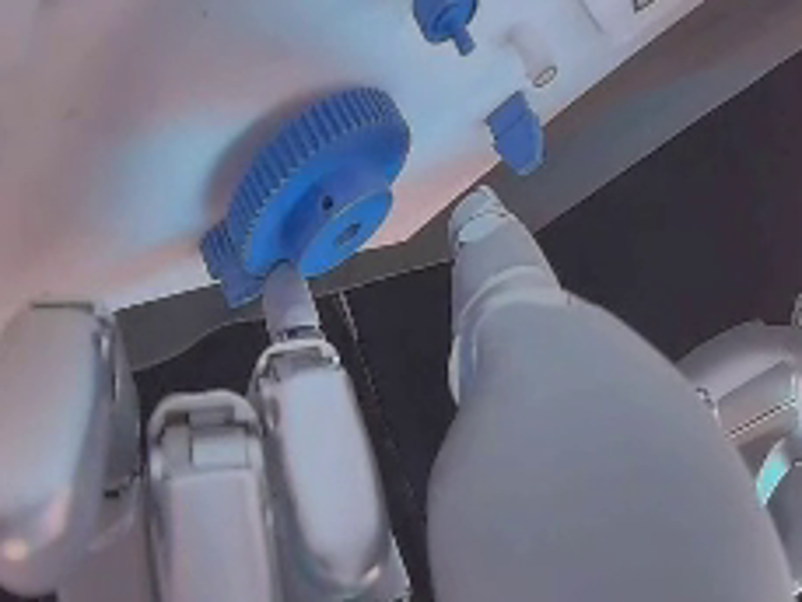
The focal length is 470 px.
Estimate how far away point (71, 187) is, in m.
0.092
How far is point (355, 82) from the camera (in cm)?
12.8
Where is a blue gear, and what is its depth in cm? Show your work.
Position in the image: (316, 194)
Opposite edges: (222, 286), (398, 110)
Size in the image = sqrt((398 - 222)^2 + (286 - 110)^2) = 249 px
Physical size ≈ 7.6 cm
Depth = focal length * physical size / size in the image = 470 * 7.6 / 249 = 14.3 cm
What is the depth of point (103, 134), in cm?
8.6
